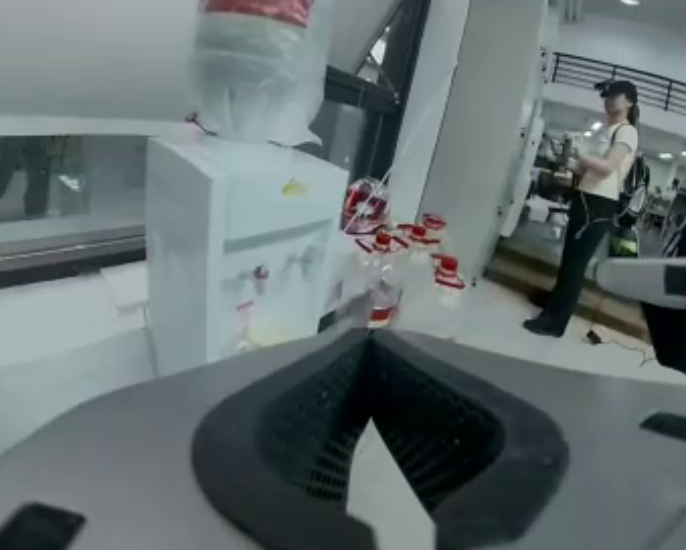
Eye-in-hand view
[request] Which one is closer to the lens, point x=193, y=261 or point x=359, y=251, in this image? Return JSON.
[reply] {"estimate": "point x=193, y=261"}
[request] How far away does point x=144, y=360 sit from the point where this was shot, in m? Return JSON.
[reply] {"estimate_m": 0.74}
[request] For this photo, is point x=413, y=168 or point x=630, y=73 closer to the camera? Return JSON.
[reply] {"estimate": "point x=413, y=168"}
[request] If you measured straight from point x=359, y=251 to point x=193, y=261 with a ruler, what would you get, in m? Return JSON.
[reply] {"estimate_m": 0.86}
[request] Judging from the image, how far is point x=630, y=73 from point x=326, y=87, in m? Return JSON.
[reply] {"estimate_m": 6.71}
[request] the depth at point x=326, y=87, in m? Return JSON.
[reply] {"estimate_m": 1.15}
